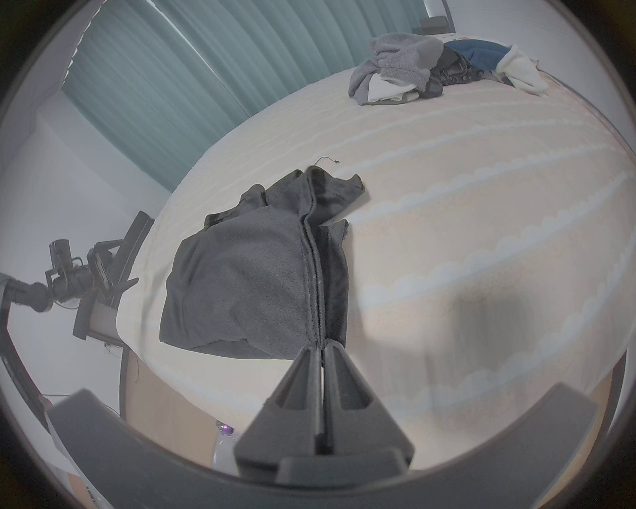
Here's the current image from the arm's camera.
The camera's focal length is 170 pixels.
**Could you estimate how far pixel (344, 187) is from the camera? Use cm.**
16 cm

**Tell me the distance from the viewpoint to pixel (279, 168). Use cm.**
28 cm

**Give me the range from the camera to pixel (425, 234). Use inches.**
5 in

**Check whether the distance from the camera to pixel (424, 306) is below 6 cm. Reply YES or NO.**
NO

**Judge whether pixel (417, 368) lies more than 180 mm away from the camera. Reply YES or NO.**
NO

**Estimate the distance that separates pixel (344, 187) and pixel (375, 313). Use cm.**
12 cm

